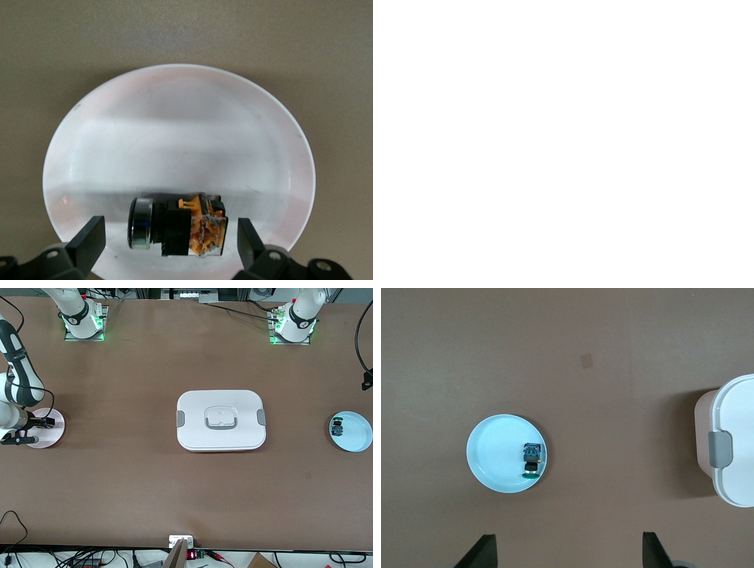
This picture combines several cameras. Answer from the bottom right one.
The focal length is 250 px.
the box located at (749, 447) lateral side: right
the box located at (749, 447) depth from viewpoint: 42.2 centimeters
